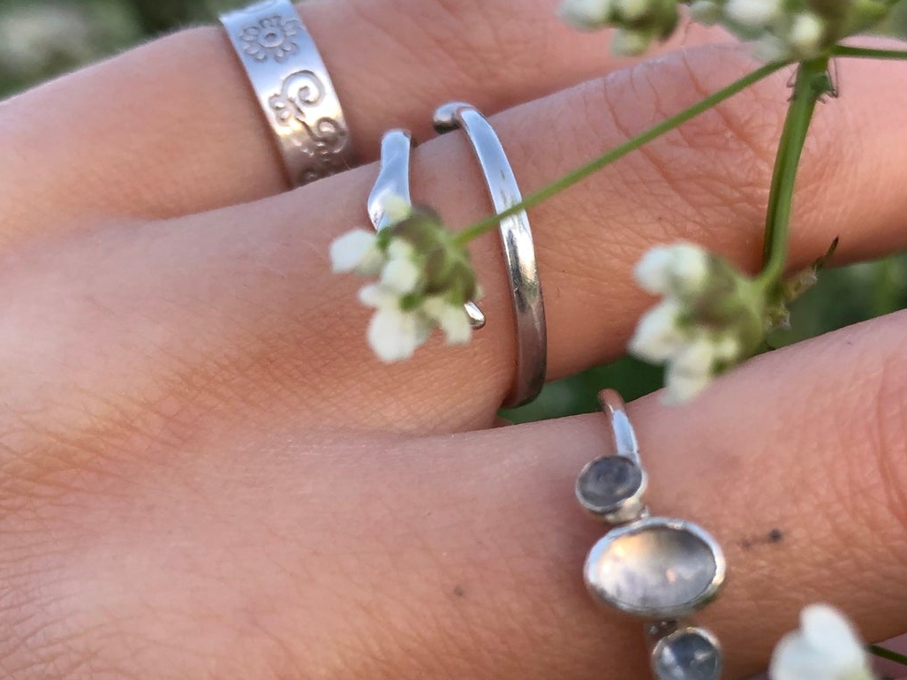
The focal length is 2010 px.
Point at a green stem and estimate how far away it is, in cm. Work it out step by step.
Location: (623, 149)
Edges: (456, 241), (786, 61)
Apparent size = √((786 - 456)² + (241 - 61)²) = 376 px
True size ≈ 1.8 cm
Depth = focal length · true size / apparent size = 2010 · 1.8 / 376 = 9.6 cm
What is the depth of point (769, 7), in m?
0.095
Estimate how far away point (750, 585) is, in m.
0.124
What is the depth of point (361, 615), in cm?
12.7
